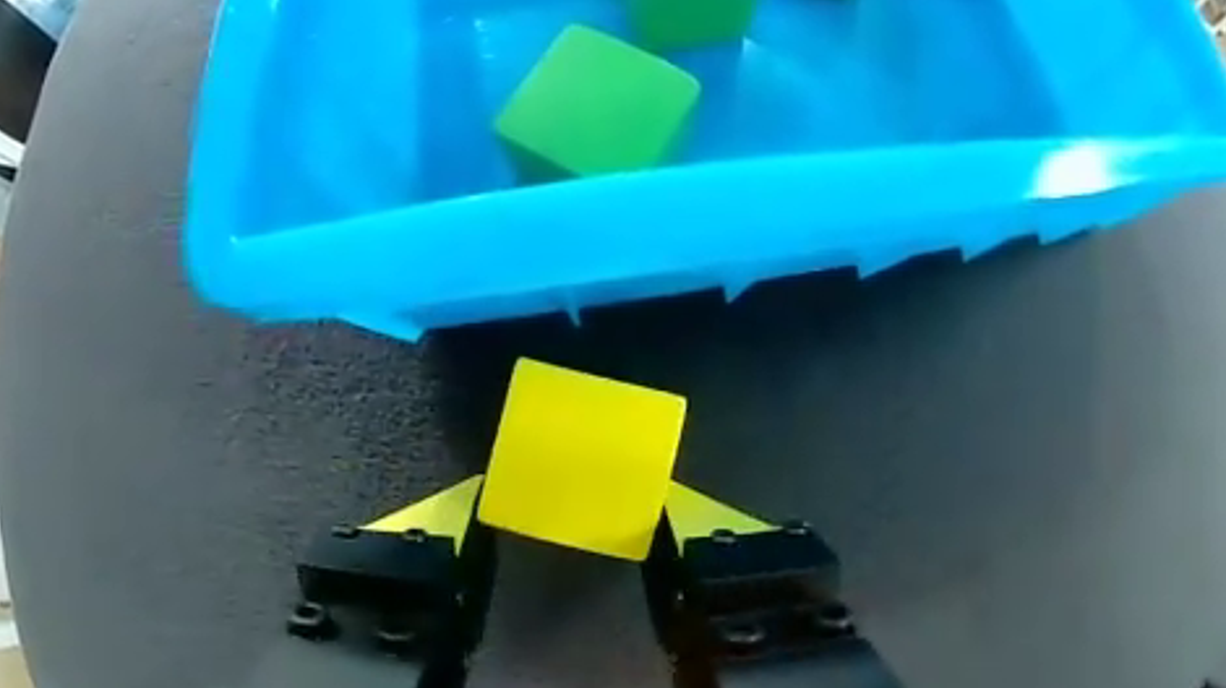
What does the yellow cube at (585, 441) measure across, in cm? The yellow cube at (585, 441): about 3.0 cm.
